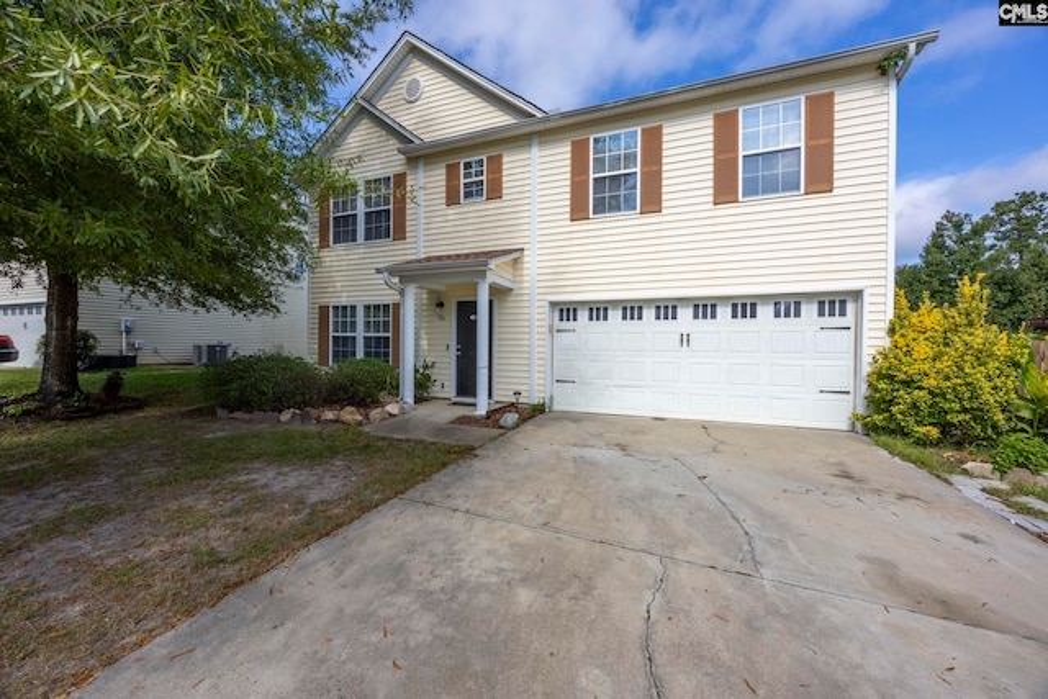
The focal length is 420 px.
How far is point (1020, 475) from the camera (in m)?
4.410
